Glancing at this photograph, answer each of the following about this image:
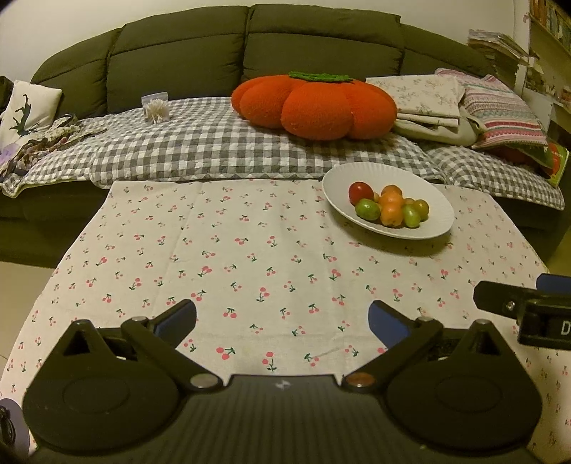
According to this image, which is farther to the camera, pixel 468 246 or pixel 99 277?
pixel 468 246

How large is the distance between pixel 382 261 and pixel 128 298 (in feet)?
1.018

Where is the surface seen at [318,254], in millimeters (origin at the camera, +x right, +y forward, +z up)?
(44, 328, -18)

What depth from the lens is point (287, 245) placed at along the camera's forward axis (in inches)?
13.15

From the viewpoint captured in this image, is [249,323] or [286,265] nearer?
[249,323]

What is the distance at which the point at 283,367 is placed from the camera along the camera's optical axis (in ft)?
0.710

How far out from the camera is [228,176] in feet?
1.478

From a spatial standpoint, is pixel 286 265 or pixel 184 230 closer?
pixel 286 265

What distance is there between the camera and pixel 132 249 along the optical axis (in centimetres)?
32.2

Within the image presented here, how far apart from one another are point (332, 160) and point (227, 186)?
195 millimetres

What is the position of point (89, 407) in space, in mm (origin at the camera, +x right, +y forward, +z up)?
(-45, 40, -39)

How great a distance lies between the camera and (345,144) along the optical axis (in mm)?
491

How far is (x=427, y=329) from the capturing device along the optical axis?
0.082 meters

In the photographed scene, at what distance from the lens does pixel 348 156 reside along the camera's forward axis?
47.4cm

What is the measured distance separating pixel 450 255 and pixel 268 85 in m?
0.434

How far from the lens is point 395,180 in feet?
1.434

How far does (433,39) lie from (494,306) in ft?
3.770
